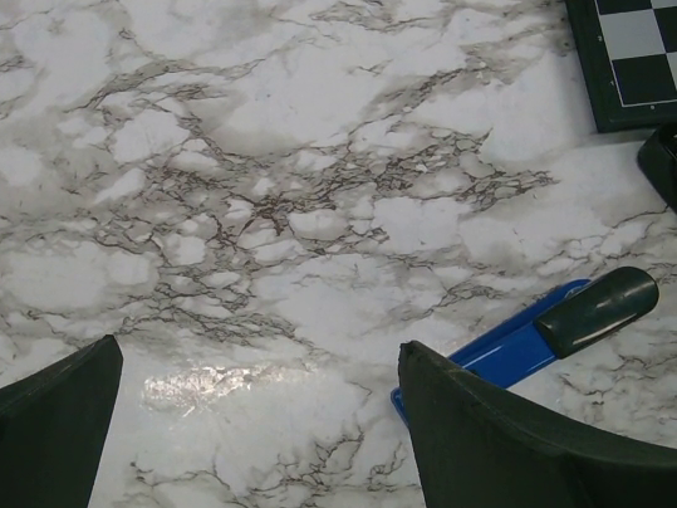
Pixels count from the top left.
How far in the gripper's pointing direction does the blue stapler lie beyond the fingertips? Round it.
Looks like 7 centimeters.
In this image, is the checkerboard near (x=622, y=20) less than 80 centimeters from the tips of the fingers?
yes
Lateral offset direction of the blue stapler relative to the TCP: left or right?
Should be right.
